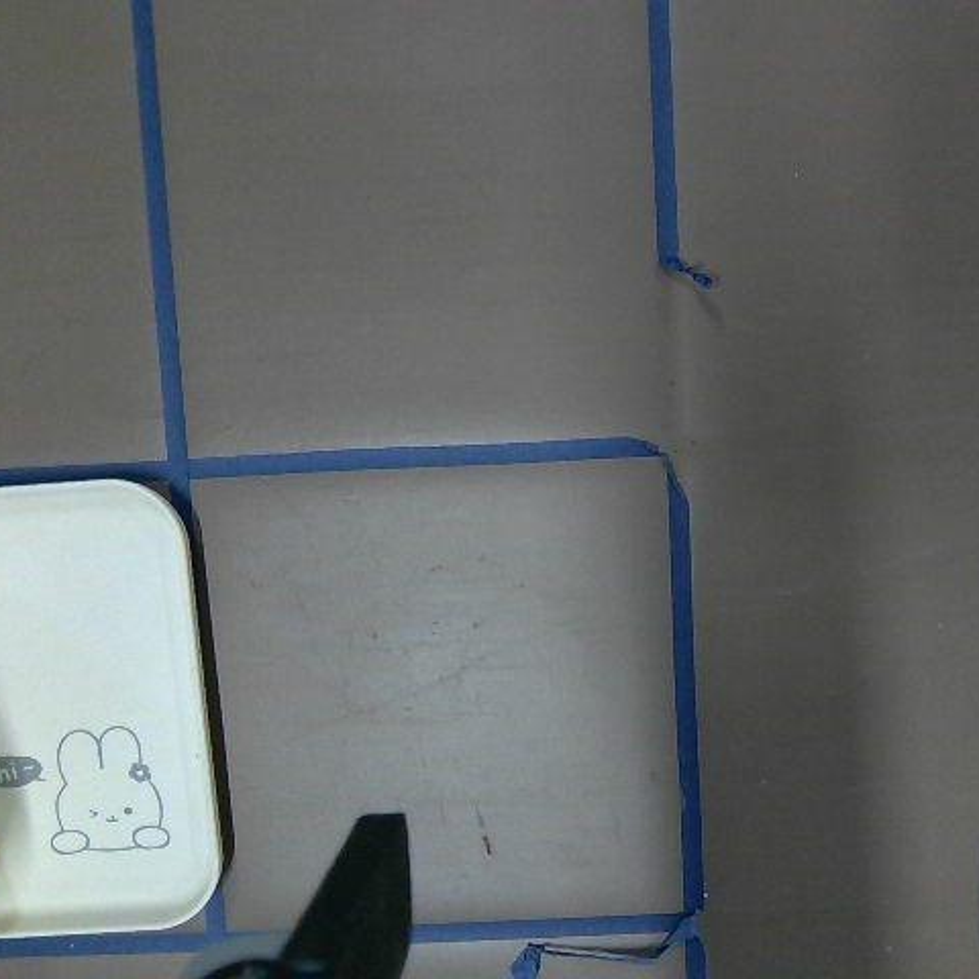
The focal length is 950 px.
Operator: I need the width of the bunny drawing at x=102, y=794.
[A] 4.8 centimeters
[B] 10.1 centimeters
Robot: [A]
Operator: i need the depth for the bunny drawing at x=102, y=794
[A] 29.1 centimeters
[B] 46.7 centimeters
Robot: [B]
